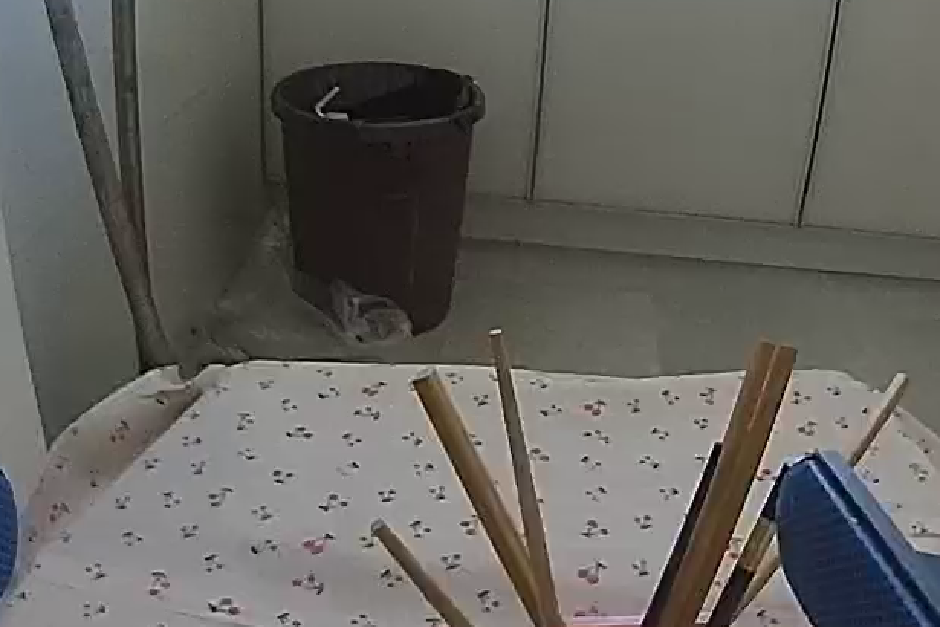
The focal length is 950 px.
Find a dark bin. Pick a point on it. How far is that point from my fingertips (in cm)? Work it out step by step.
Where the fingertips would meet: at (401, 450), depth ≈ 13.1 cm
Dark bin: at (372, 135), depth ≈ 104.7 cm
Ahead = object depth - fingertip depth = 104.7 - 13.1 = 91.6 cm
Right of the fingertips ≈ -3.4 cm
Down from the fingertips ≈ -11.2 cm
Total distance = √(ahead² + right² + down²) = √(91.6² + (-3.4)² + (-11.2)²) = 92.3 cm
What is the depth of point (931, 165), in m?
1.240
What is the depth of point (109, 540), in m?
0.502
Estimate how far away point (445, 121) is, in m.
1.059
